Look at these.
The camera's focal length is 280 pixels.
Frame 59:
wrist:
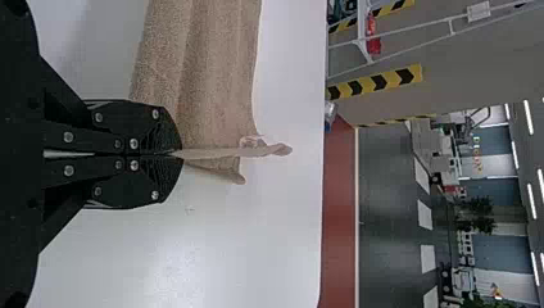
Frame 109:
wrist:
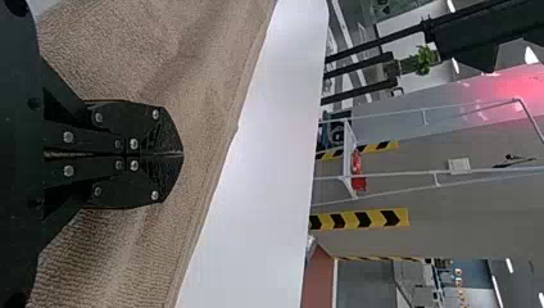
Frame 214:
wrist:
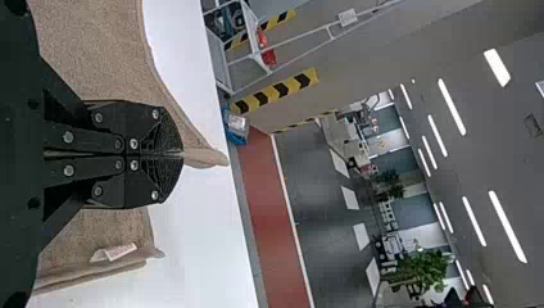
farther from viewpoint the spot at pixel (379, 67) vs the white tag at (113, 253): spot at pixel (379, 67)
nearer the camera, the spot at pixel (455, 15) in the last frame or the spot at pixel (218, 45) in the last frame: spot at pixel (455, 15) in the last frame
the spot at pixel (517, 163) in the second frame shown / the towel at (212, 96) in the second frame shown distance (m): 2.1
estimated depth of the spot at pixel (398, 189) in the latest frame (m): 13.2
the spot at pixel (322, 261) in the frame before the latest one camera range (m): 2.6
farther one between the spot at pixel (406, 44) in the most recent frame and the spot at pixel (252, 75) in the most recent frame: spot at pixel (252, 75) in the most recent frame
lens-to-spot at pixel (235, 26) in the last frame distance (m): 2.6
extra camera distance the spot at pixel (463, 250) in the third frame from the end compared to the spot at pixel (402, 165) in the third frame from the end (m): 6.5
